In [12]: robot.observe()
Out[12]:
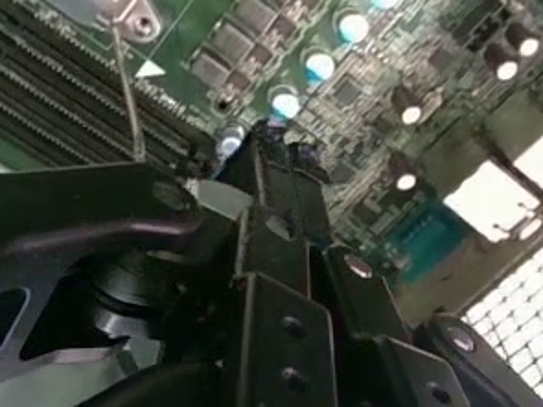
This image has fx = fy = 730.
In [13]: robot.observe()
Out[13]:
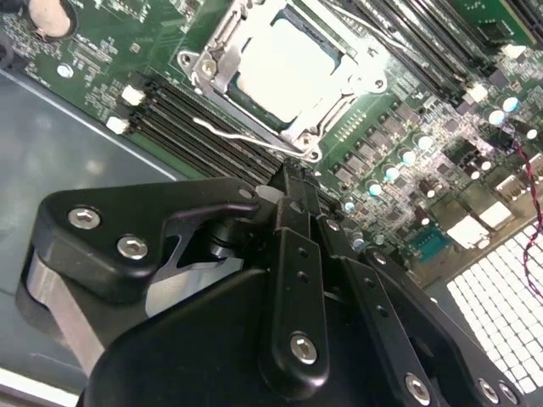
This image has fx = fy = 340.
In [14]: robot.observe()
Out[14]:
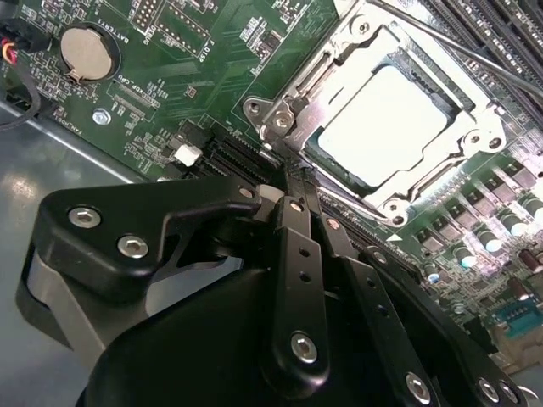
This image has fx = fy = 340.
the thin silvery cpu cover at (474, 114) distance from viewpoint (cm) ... 14.2
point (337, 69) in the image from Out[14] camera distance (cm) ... 13.1
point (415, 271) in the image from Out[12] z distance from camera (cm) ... 23.7
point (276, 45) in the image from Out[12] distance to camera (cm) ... 20.8
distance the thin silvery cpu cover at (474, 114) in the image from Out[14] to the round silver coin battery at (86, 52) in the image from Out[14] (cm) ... 16.2
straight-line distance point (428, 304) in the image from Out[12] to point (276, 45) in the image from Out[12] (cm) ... 9.0
